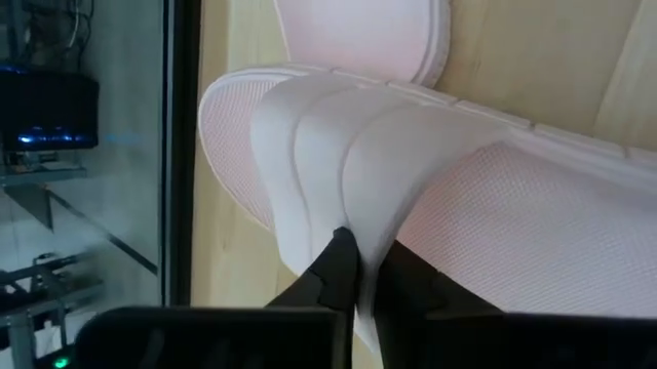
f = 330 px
**Question:** Between the point at x=174, y=283 and the point at x=143, y=183, which is at greater depth?
**Answer:** The point at x=143, y=183, I'd say.

**Question:** need distance the point at x=132, y=144 to the point at x=197, y=227
A rough figure will do.
**Answer:** 223 cm or so.

**Question:** If I'm looking through this camera, how far away is the point at x=197, y=227? A rough figure will do.
**Answer:** The camera is 28 cm from the point at x=197, y=227.

**Question:** Depth of the point at x=41, y=126 from the viewer? A rough figure will do.
**Answer:** Depth: 219 cm.

**Question:** closest to cam between the point at x=72, y=174 and the point at x=132, y=144?
**Answer:** The point at x=132, y=144 is the nearer one.

**Question:** Taking depth into account, what's the distance between the point at x=143, y=183 and the point at x=526, y=83? A rough figure will do.
**Answer:** ~240 cm

**Question:** Tell me the distance from the viewpoint to the point at x=526, y=83. A rough figure will do.
**Answer:** 13 cm, roughly.

**Question:** How far from the point at x=41, y=126 is the point at x=72, y=174? A rough figure will do.
**Answer:** Somewhere around 54 cm.

